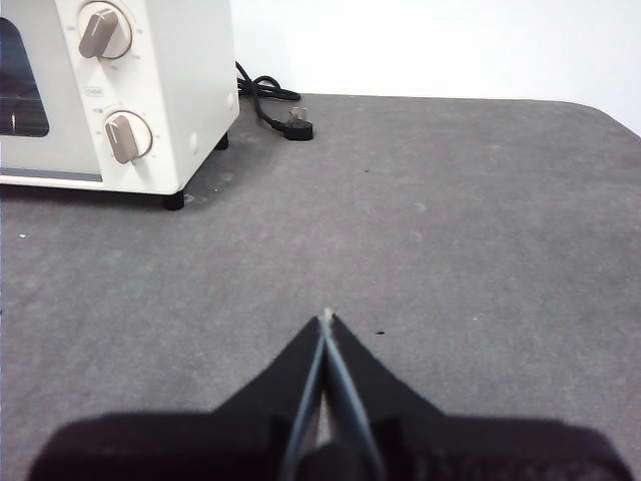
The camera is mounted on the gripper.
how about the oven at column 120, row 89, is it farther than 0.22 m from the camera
yep
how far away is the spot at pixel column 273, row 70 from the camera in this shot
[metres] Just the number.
0.704
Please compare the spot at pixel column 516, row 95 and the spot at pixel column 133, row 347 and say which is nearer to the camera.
spot at pixel column 133, row 347
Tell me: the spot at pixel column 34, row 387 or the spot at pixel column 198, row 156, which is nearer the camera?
spot at pixel column 34, row 387
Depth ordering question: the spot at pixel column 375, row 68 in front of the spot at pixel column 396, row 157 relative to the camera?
nope
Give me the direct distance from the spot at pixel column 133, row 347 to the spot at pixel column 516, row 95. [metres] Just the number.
0.660
